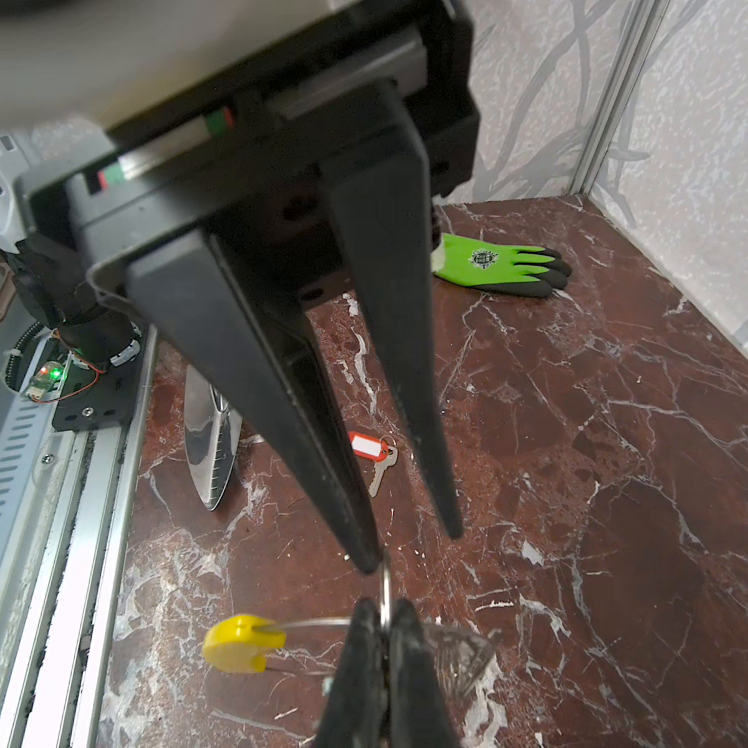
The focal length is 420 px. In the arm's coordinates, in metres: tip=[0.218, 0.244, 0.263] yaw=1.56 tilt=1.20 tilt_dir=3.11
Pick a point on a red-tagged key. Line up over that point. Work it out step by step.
Red-tagged key: at (371, 447)
Where the gripper would land: (352, 725)
Error right in the image ≈ 0.013 m
Error up in the image ≈ 0.204 m
Image right, in the arm's axes = (cos(yaw), sin(yaw)) = (cos(1.56), sin(1.56)) = (0.011, 1.000)
Image up, in the arm's axes = (-sin(yaw), cos(yaw)) = (-1.000, 0.011)
Move = error right × image right + error up × image up = 0.013 × (0.011, 1.000) + 0.204 × (-1.000, 0.011) = (-0.204, 0.015) m
Target = tip + move = (0.218, 0.244) + (-0.204, 0.015) = (0.014, 0.259) m
Length of the move = √((-0.204)² + 0.015²) = 0.205 m
Lined up already (within 0.02 m)? 0.205 ≥ 0.02, so no
